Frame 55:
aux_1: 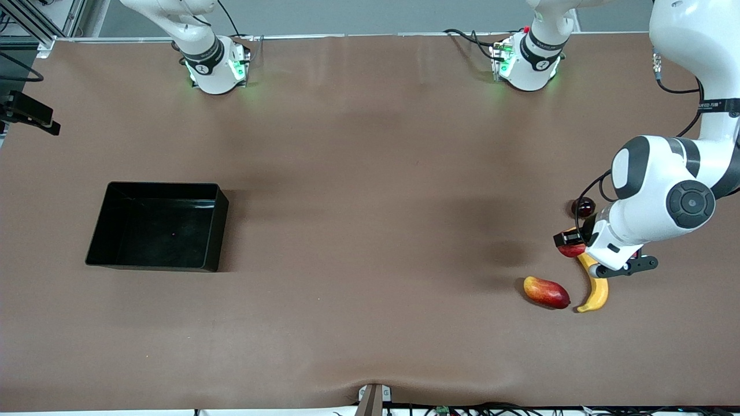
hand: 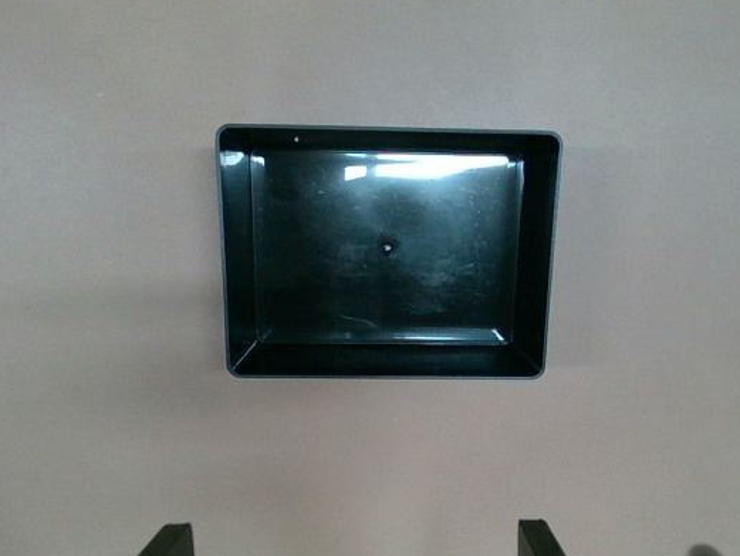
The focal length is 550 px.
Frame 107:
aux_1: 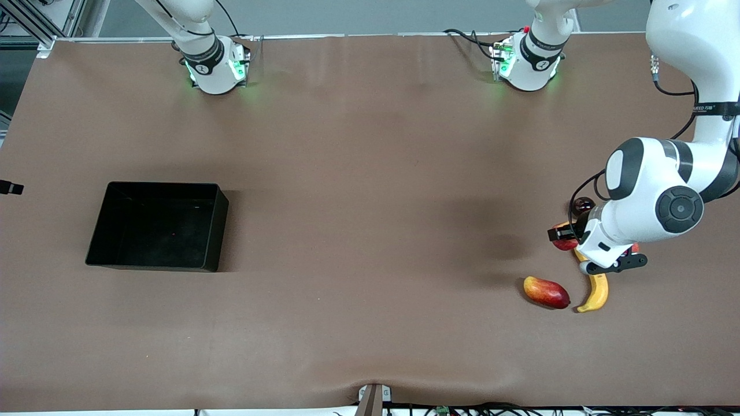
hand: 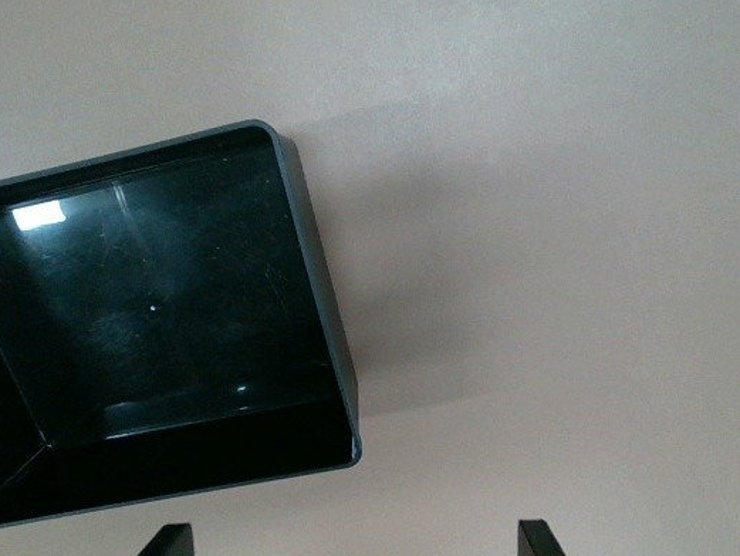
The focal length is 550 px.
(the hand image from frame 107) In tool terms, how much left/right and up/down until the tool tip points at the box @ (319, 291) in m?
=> 0.035 left; 0.061 up
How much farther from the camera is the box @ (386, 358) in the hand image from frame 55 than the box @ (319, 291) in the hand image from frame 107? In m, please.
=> 0.238
